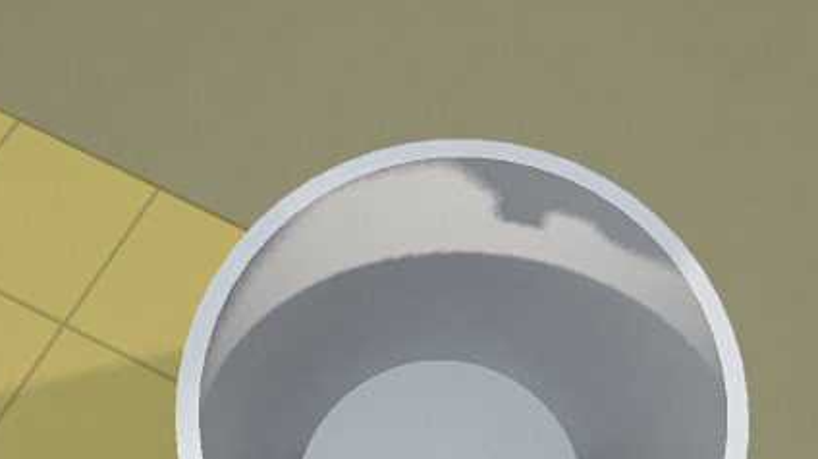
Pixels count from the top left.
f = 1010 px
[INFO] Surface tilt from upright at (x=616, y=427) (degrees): 2
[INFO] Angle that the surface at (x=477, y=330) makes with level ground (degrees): 87
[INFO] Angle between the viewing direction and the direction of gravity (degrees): 24
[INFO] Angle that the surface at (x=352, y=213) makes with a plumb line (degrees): 1
